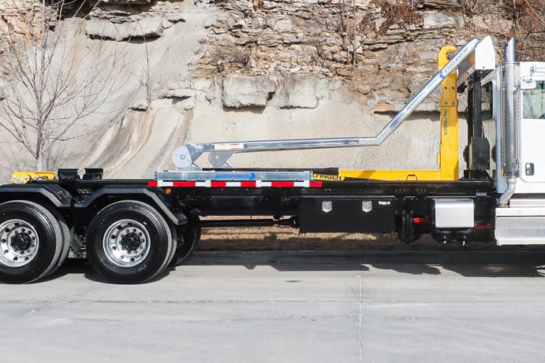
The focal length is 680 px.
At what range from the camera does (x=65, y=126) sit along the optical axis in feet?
63.2

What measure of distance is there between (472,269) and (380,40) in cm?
1012

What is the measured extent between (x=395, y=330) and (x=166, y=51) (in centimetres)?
1514

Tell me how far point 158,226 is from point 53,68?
12743mm

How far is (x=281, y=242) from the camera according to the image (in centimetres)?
1219

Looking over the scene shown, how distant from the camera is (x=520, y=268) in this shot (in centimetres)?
980

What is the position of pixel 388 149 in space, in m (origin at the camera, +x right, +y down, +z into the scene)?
(2.87, -0.80, 16.76)

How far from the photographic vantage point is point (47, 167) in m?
18.7

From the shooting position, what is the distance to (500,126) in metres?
8.81

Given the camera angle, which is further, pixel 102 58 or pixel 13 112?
pixel 102 58

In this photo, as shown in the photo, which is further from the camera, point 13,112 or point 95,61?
point 95,61

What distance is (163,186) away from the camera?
31.1 feet

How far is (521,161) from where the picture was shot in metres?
8.70

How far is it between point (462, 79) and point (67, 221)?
611 centimetres

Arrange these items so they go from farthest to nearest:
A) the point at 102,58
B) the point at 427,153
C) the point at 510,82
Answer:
the point at 102,58 > the point at 427,153 > the point at 510,82

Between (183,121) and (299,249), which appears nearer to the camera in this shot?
(299,249)

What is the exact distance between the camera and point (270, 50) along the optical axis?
1884cm

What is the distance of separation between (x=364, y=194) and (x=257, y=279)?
6.06ft

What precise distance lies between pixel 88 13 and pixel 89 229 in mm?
13712

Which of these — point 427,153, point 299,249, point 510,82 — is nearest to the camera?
point 510,82

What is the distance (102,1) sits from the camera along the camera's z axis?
20.7 metres

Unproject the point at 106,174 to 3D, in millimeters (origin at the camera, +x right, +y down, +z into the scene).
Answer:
(-4082, -187, 17415)

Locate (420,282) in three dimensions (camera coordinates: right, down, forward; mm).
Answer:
(1942, 1323, 8899)
